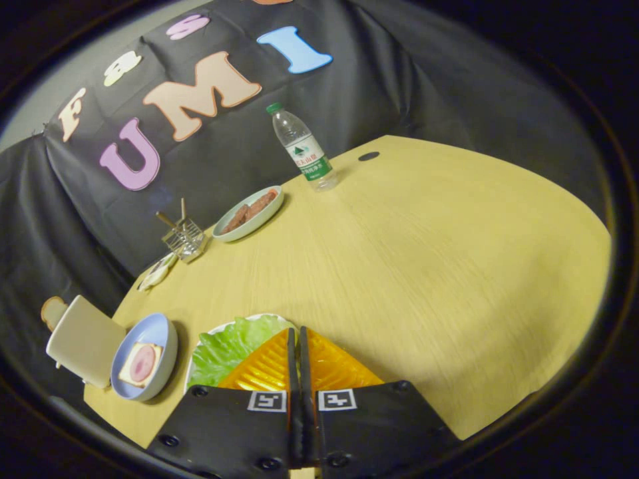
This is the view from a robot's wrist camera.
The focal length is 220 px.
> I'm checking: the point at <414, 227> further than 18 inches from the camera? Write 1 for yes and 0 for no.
0
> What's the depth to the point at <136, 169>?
24.4 inches
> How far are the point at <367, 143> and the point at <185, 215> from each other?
23.4 inches
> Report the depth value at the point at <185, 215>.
20.1 inches
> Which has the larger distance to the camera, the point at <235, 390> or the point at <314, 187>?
the point at <314, 187>
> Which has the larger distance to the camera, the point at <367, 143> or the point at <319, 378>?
the point at <367, 143>
